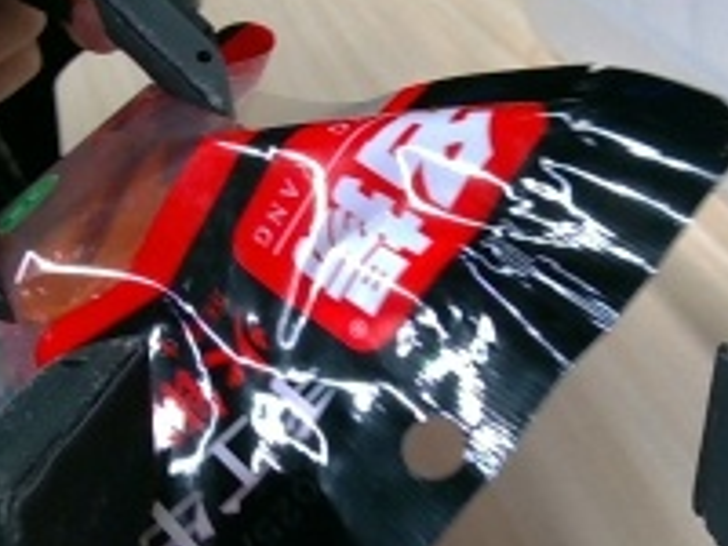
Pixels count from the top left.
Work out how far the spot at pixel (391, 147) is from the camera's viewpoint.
10.9cm
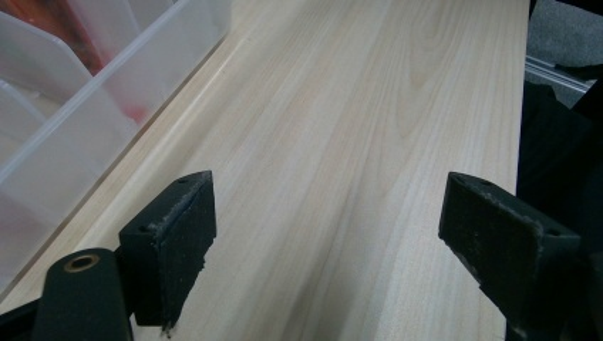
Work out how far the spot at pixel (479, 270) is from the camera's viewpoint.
8.0cm
